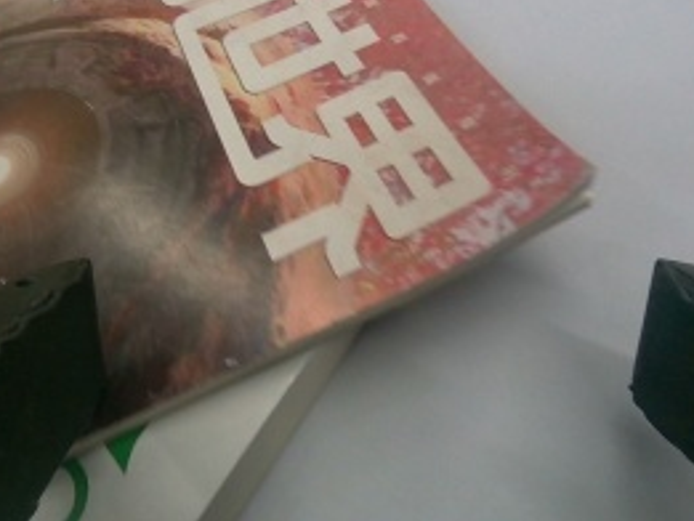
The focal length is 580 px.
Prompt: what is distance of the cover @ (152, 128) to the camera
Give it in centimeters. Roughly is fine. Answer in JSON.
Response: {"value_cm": 13}

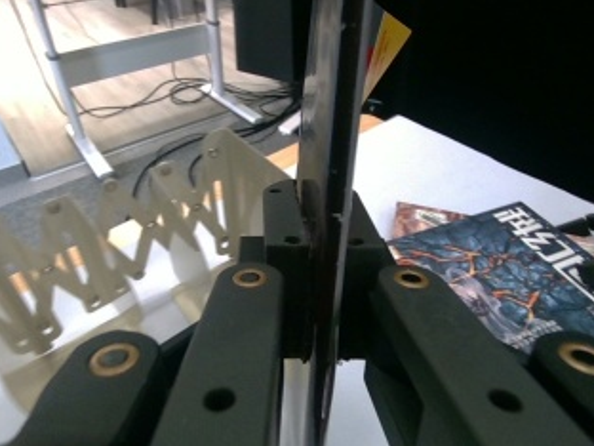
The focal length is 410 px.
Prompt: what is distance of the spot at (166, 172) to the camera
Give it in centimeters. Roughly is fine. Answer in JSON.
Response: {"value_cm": 36}

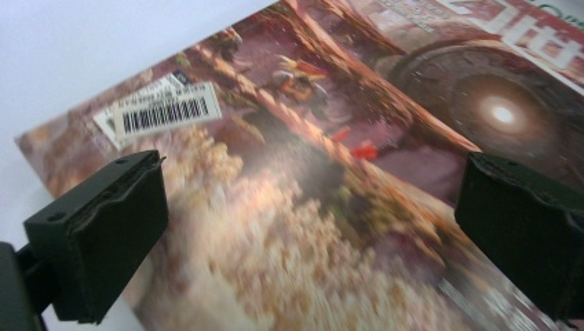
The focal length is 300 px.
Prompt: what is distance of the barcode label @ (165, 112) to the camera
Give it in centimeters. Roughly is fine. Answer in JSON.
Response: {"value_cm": 12}

